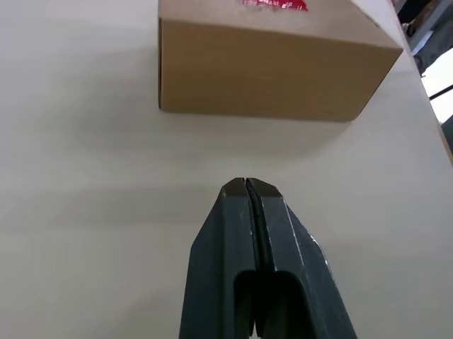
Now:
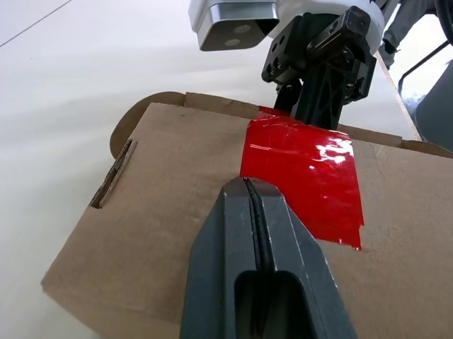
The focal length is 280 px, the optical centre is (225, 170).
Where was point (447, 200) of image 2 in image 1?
out of view
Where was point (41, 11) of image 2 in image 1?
out of view
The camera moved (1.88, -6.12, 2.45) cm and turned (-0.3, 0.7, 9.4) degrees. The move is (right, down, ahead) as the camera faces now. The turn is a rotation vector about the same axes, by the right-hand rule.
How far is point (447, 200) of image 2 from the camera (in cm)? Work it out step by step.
Match in image 1: out of view, so can't triangulate
Depth ≈ 11.3 cm
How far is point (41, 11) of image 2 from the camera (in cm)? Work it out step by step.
Match in image 1: out of view, so can't triangulate
Depth ≈ 33.3 cm
